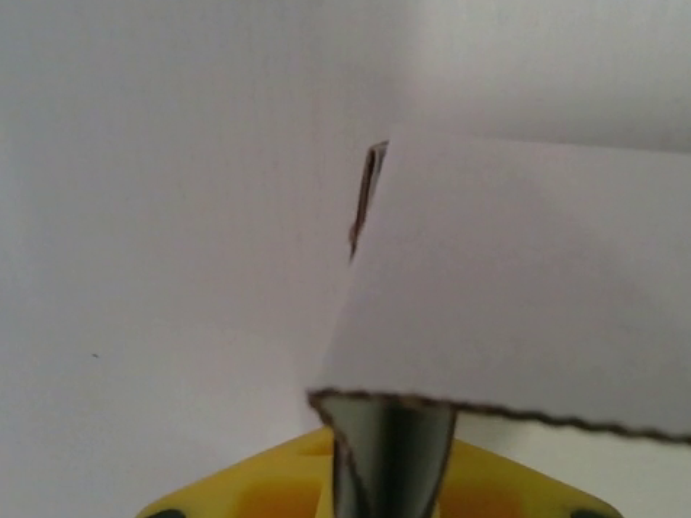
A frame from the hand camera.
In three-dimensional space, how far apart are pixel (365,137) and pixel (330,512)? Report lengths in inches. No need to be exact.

2 inches

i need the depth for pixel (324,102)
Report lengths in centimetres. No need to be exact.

9 centimetres

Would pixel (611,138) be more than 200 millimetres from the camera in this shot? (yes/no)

No

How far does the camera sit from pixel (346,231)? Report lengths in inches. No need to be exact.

4 inches

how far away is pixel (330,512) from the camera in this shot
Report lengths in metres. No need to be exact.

0.06 metres

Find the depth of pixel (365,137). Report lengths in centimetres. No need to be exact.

9 centimetres

